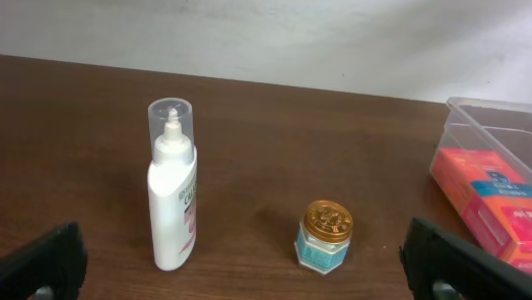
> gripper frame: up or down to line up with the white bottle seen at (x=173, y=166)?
Down
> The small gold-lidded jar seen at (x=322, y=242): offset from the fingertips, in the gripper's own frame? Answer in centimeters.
Right 6.0 cm / down 13.1 cm / forward 12.3 cm
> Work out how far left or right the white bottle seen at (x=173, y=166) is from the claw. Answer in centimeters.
Left 5.1 cm
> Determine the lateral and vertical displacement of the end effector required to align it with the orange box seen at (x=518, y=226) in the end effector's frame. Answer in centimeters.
Right 23.9 cm / down 13.9 cm
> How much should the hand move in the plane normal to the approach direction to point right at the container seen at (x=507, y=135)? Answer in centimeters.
Right 31.7 cm / down 12.0 cm
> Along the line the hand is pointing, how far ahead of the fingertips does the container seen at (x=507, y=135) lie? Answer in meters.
About 0.281 m
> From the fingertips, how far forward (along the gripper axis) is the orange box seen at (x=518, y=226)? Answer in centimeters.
About 14.8 cm
